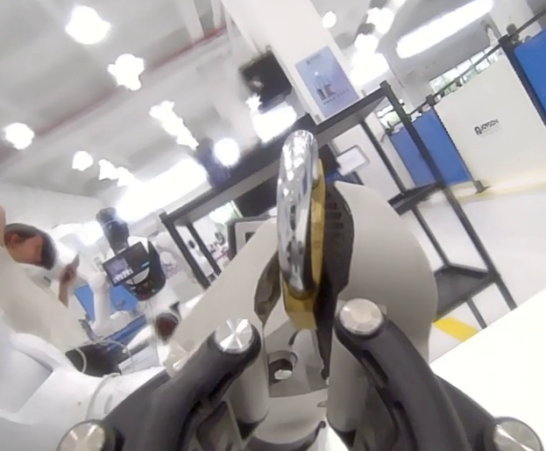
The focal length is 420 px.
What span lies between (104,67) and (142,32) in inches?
24.78

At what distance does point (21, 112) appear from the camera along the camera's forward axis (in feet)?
16.742

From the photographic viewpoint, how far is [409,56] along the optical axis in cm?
618.0

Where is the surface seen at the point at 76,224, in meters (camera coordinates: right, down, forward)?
(-2.864, -0.025, 6.466)

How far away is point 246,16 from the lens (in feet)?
11.337

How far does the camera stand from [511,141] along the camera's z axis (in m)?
3.015

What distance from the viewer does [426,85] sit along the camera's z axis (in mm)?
6127

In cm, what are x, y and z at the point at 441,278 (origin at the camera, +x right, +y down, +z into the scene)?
(60.4, 18.8, 144.9)

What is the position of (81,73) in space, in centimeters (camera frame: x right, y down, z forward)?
(-218.1, -174.6, 499.6)

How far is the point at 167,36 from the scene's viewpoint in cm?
512.9

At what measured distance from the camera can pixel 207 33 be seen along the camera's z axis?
5.386 m

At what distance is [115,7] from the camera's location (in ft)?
14.286

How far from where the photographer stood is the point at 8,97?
15.668ft

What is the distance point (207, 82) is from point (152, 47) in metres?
1.021
